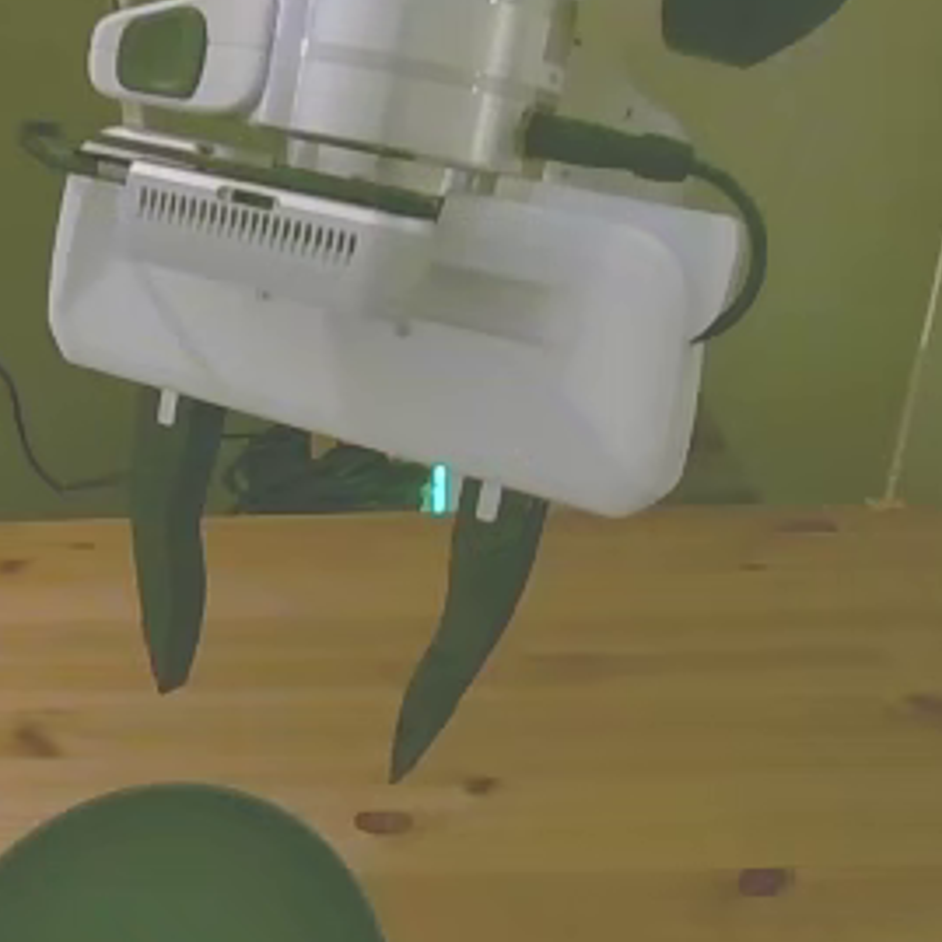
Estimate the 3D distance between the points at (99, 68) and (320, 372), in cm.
10.7
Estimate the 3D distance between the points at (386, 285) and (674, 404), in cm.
8.5
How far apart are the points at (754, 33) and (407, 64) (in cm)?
14.4
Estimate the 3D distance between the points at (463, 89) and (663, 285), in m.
0.07
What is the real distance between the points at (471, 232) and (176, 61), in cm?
9.6
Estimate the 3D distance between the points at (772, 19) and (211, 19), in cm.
17.4
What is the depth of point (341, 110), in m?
0.34
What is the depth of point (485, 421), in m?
0.37
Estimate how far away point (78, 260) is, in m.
0.42
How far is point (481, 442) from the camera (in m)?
0.37
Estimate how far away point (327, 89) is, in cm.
34.3
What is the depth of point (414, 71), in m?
0.34
